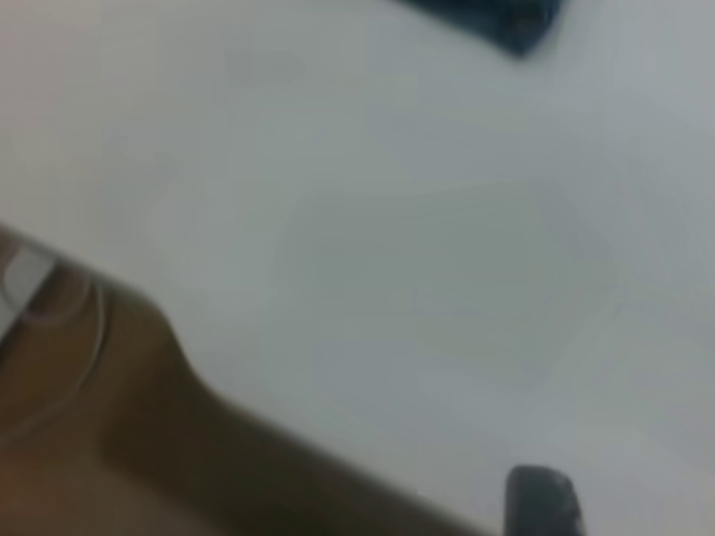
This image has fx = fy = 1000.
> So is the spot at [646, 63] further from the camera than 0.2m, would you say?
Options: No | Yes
Yes
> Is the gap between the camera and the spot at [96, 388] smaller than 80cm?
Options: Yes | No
No
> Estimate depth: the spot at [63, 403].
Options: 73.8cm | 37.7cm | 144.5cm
144.5cm
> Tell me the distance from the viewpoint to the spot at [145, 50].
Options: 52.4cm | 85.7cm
52.4cm
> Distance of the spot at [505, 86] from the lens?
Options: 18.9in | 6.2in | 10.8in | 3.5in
18.9in
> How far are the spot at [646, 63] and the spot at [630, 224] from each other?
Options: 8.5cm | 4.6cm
8.5cm
